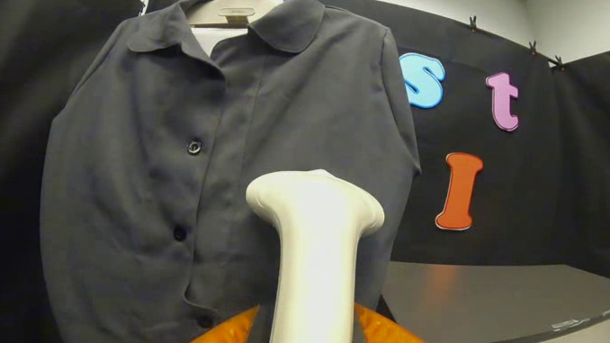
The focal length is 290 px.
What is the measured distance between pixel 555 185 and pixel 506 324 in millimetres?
1236

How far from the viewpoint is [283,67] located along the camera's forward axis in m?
0.306

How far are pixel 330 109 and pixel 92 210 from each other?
0.287m

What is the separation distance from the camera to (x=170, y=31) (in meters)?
0.300

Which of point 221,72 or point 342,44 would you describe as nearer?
point 221,72

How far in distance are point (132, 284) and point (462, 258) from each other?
1.159 meters

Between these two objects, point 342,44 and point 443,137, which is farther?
point 443,137

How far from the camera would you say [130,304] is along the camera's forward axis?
24.4cm

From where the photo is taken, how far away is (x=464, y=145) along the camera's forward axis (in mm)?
1058

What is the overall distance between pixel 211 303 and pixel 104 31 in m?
1.261

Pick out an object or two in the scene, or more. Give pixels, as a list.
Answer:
- pale hanger (243,0)
- garment steamer (310,301)

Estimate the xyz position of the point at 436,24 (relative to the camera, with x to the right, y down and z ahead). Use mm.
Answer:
(615, -804, 1129)

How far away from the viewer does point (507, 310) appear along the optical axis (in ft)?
1.027

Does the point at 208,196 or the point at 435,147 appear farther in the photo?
the point at 435,147

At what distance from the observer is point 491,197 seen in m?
1.042

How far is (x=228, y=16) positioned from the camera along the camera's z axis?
13.06 inches

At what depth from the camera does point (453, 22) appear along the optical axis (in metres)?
1.141

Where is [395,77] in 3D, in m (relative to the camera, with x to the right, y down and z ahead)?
(0.105, -0.126, 0.317)
